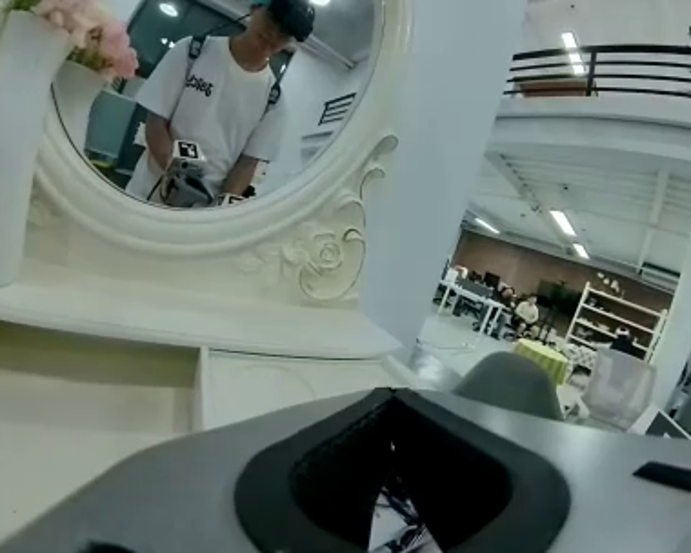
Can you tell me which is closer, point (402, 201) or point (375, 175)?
point (375, 175)

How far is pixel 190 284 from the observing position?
352 millimetres

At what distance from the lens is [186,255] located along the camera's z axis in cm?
33.4

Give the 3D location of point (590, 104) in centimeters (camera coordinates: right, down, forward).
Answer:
(210.5, -150.8, 154.8)

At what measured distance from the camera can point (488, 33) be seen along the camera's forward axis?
49.1cm

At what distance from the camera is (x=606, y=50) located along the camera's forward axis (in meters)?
1.49

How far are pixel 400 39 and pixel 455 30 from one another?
217 millimetres

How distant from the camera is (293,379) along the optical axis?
0.29 meters

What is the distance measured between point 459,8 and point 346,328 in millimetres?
722

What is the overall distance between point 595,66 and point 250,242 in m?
3.66

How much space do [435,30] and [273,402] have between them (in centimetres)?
67.9

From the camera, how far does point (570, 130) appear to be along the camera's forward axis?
1.79 m

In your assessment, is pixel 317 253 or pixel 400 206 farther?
pixel 400 206

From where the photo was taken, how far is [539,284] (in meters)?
4.77

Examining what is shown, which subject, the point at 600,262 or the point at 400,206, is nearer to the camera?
the point at 400,206

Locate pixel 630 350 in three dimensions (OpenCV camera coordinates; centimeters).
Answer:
(561.7, 165.5, 371.2)

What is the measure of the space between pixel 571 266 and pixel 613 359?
15.215 feet

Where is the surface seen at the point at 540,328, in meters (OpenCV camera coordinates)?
(3.962, 1.148, 4.739)

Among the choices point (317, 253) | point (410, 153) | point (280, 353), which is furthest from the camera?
point (410, 153)

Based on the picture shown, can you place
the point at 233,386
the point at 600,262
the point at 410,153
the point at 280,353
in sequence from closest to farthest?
the point at 233,386 < the point at 280,353 < the point at 410,153 < the point at 600,262

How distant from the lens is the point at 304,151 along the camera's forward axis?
0.39 m

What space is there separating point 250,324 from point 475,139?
2.176ft

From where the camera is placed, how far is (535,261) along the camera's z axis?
4801mm
